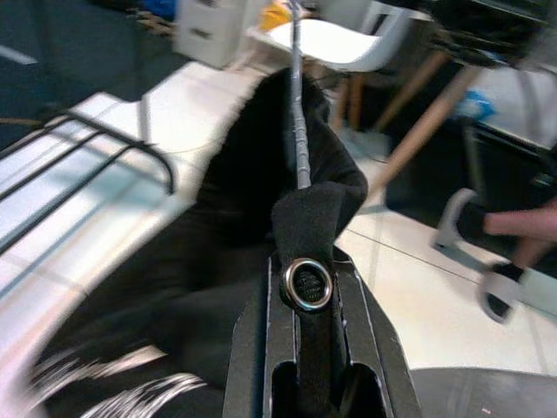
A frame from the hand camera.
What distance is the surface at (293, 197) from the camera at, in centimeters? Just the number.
9.5

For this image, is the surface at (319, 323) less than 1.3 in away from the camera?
no

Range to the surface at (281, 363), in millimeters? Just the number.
65

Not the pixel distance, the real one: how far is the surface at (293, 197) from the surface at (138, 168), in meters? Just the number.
1.179

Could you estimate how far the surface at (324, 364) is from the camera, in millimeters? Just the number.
72

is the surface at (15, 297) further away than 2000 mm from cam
no

